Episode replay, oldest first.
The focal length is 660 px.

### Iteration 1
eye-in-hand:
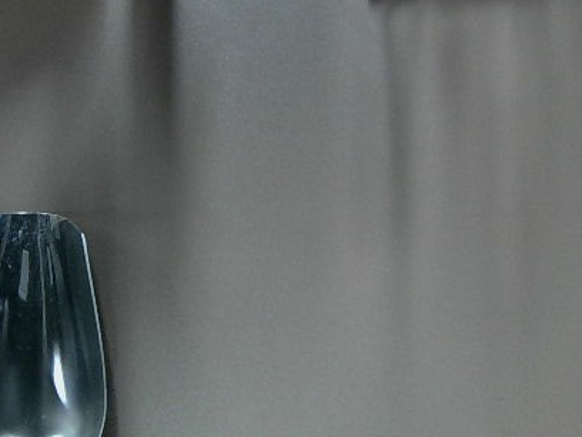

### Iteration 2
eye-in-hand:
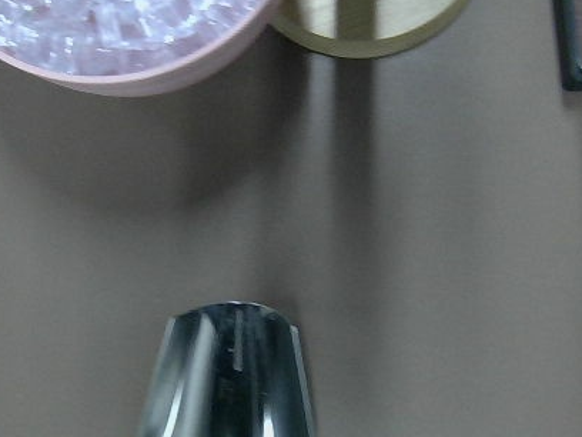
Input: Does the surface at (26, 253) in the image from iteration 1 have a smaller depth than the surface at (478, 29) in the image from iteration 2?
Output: Yes
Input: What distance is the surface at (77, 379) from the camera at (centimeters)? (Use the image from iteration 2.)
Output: 37.6
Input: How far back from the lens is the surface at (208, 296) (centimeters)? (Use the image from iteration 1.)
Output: 35.2
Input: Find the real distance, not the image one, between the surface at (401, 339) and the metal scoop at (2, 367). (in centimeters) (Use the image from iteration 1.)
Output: 20.7
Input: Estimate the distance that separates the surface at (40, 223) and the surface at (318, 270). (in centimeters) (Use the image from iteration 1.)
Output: 14.8
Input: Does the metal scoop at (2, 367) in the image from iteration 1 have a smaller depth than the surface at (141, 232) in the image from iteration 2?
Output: Yes
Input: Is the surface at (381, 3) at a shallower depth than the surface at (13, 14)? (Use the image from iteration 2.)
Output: No
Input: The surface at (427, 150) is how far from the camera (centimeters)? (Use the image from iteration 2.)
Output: 38.9
